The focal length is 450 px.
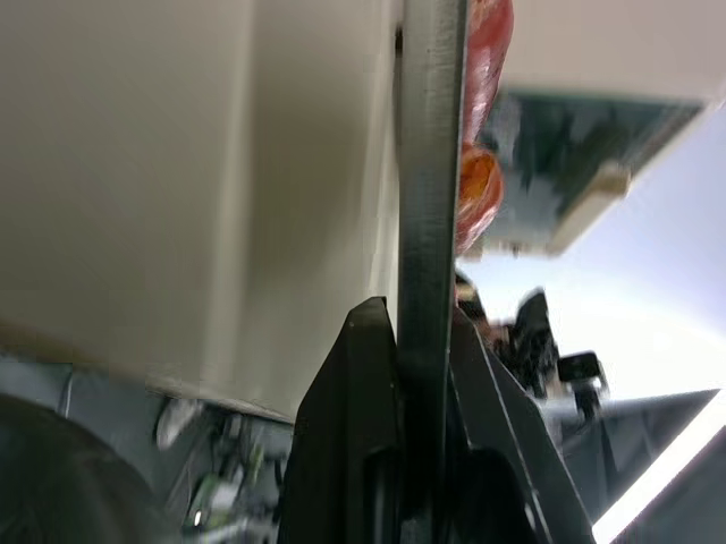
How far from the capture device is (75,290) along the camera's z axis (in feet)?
0.238

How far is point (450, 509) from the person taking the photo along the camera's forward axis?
6.1cm

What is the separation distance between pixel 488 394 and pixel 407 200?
0.100 feet

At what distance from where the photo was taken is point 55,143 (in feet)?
0.224

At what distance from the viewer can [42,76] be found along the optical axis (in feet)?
0.213

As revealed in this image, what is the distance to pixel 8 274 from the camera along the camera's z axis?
0.202ft

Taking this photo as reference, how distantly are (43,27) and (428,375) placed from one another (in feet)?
0.241

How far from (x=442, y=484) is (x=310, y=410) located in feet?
0.070

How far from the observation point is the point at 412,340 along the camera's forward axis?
2.46 inches

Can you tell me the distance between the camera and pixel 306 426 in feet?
0.205

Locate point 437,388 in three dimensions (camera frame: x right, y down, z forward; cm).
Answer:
(1.1, 1.6, 6.4)

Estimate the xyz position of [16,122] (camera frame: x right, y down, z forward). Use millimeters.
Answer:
(-49, -21, 62)

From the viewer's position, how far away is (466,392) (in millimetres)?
65

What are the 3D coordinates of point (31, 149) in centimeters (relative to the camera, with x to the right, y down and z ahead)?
(-4.8, -1.8, 6.4)

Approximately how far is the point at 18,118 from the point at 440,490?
7.9 cm

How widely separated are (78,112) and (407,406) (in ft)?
0.231

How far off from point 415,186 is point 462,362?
2.9cm

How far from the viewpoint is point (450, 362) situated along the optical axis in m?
0.069
